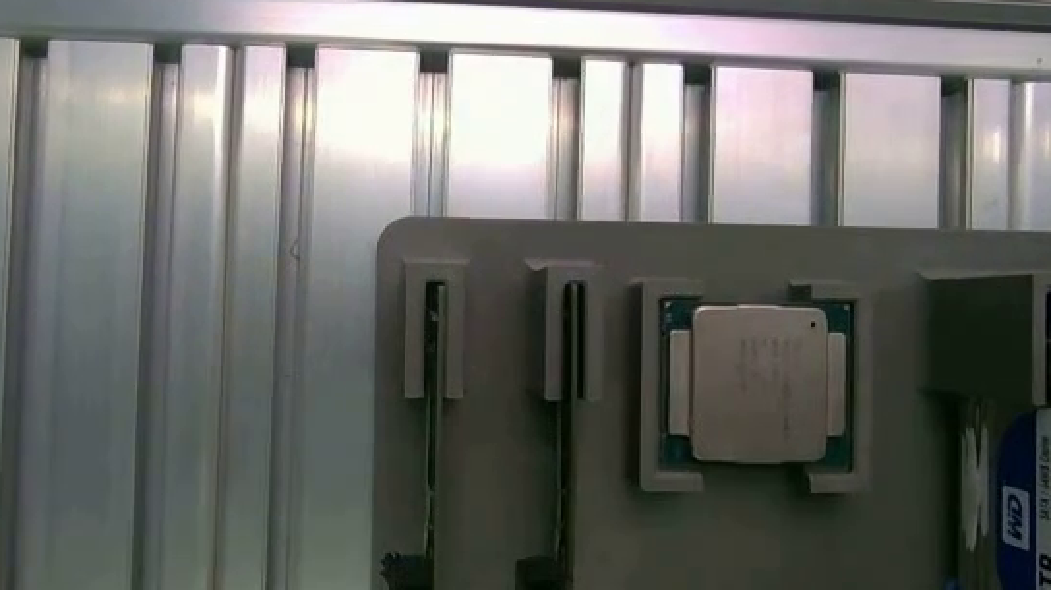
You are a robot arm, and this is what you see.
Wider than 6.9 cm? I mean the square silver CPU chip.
nope
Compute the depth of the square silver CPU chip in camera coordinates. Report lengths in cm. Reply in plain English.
The estimated depth of the square silver CPU chip from the camera is 20.6 cm.
